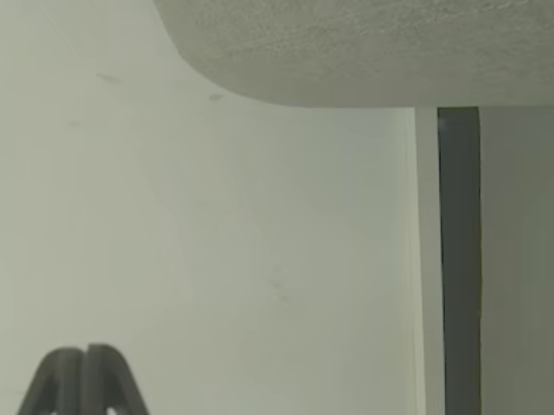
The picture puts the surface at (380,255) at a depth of 28.2 in.
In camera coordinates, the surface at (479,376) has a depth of 26.1 in.
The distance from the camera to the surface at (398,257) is 28.5 in.
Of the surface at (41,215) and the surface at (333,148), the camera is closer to the surface at (41,215).
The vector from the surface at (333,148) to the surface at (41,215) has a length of 10.9 in.
